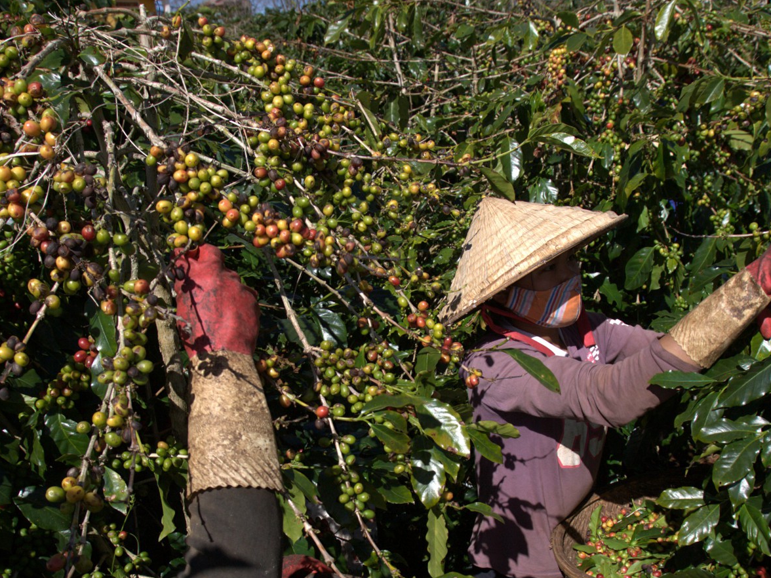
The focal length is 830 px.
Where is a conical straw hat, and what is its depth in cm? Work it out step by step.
Pixel: (516, 247)
Edges: (440, 310), (625, 214)
Size in the image = √((625 - 440)² + (310 - 214)²) = 208 px
Real size ≈ 39.7 cm
Depth = focal length × real size / size in the image = 830 × 39.7 / 208 = 158.4 cm
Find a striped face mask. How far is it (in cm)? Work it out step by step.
Pixel: (547, 303)
Edges: (505, 306), (580, 302)
Size in the image = √((580 - 505)² + (306 - 302)²) = 75 px
Real size ≈ 15.2 cm
Depth = focal length × real size / size in the image = 830 × 15.2 / 75 = 168.2 cm
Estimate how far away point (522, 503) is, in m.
1.891
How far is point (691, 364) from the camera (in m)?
1.451
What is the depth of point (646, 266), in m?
2.115
